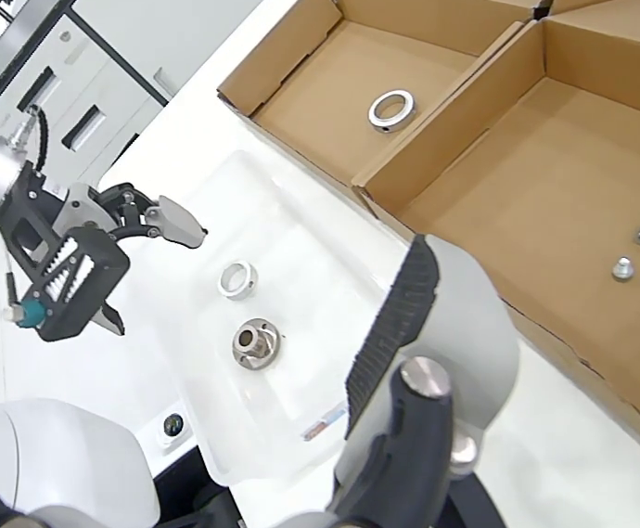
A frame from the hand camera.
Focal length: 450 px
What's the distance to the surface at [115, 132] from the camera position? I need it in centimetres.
Approx. 101.5 cm.

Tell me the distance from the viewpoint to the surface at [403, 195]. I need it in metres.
Approx. 0.469 m.

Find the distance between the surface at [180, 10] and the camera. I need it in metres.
Approx. 0.948 m.

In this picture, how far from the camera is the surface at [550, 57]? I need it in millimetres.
Approx. 462 mm.

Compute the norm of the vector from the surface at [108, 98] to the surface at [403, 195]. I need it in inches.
Approx. 32.1 in.

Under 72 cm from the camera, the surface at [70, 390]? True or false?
False.

